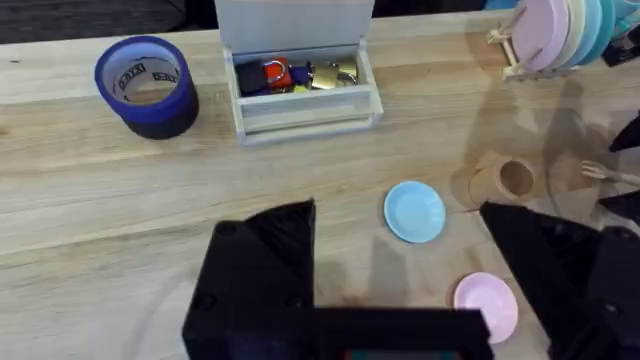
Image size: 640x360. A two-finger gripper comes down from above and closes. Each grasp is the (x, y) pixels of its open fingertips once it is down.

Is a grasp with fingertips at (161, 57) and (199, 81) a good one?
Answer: No

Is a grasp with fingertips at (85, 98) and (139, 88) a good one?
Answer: Yes

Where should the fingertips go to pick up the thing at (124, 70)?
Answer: [[164, 84], [195, 54]]

